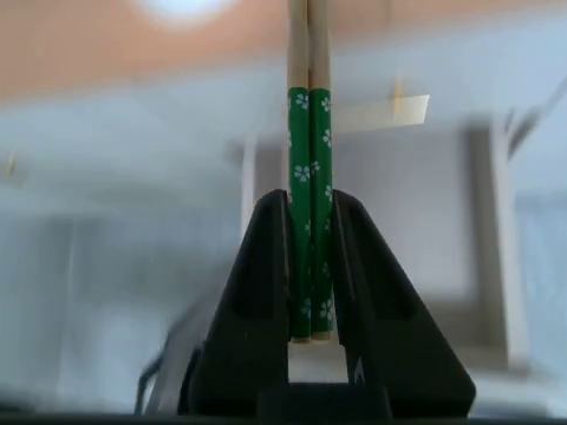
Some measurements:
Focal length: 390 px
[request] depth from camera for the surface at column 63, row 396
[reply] 123.8 cm
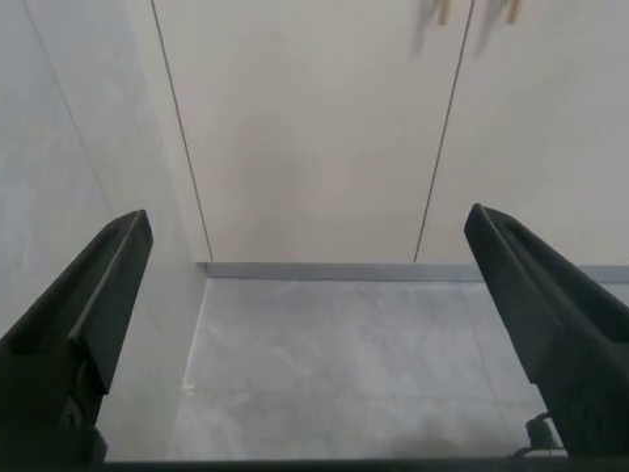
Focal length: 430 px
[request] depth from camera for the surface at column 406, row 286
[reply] 86.7 cm
